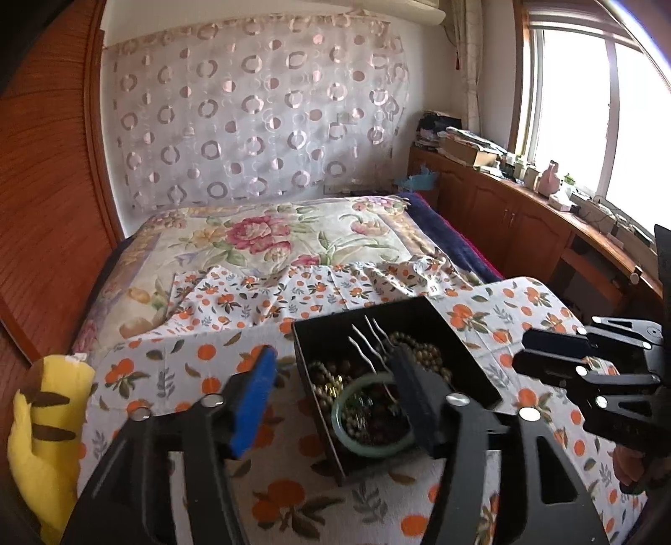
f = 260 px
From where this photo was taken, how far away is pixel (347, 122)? About 168.4 centimetres.
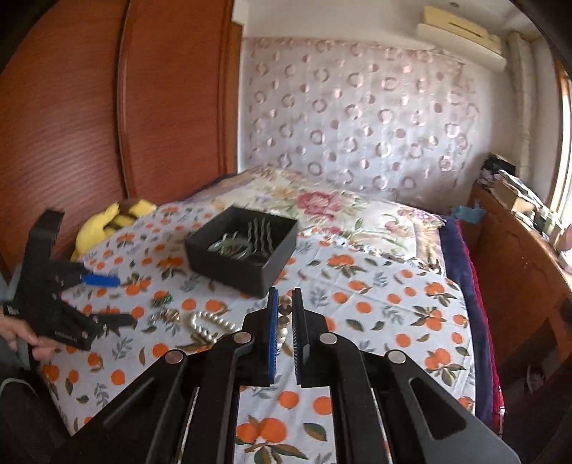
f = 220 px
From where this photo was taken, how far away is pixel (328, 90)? About 166.7 centimetres.
